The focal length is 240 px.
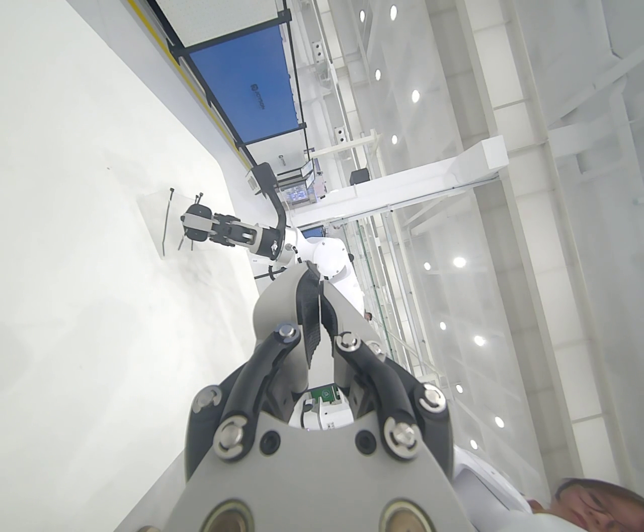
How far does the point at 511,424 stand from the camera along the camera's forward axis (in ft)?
10.91

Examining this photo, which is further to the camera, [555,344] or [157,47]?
[555,344]

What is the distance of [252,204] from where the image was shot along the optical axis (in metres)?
3.17

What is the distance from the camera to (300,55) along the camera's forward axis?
3907 mm

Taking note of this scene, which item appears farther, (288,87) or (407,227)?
(407,227)

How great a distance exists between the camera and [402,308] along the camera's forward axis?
5.47 metres

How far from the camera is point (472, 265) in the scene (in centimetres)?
358.6

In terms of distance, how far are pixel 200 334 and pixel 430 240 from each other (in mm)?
4826

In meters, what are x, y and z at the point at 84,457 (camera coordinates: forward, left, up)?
(0.173, 0.187, -0.141)

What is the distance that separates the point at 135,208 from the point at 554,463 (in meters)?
4.76

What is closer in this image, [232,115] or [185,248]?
[185,248]

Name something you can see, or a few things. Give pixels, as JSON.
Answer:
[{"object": "thin black zip tie", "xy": [167, 215]}]

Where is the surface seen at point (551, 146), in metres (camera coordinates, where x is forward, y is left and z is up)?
(2.256, -2.398, 1.382)

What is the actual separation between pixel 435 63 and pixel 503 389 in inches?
193.21

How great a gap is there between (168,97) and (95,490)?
2248mm

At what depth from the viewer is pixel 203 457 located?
60 millimetres

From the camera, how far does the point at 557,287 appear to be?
2.42 metres

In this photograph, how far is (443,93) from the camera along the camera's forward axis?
10.676 feet
